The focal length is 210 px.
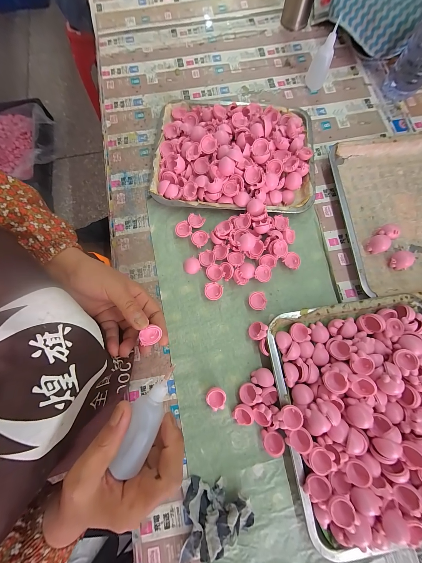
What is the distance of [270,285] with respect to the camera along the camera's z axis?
14.11 inches

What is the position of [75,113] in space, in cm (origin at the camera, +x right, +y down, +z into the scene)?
(-95.2, -118.0, 147.9)

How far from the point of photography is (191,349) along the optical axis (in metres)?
0.334

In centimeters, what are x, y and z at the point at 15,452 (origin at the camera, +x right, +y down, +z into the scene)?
(-15.7, 13.8, 16.6)

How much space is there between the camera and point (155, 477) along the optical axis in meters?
0.174

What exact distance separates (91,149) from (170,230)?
56.82 inches

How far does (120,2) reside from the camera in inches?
20.93

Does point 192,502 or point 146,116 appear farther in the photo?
point 146,116

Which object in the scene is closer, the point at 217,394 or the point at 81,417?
the point at 81,417

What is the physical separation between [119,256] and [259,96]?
46.0 centimetres

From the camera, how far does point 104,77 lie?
0.480 meters

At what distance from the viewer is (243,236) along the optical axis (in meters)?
0.338

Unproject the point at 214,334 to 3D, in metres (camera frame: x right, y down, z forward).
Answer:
(0.006, 0.088, 0.339)

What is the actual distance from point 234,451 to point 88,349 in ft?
0.824

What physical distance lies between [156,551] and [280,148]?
0.643 metres

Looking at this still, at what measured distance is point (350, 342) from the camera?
0.301 meters

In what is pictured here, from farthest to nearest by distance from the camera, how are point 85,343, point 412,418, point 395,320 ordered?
point 395,320 → point 412,418 → point 85,343

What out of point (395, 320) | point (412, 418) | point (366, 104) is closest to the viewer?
point (412, 418)

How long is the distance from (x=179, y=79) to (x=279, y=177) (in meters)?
0.348

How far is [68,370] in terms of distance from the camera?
0.215 metres

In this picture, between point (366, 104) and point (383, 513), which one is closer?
point (383, 513)

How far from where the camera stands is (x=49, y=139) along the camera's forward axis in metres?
1.285

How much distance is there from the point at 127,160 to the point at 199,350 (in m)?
0.397
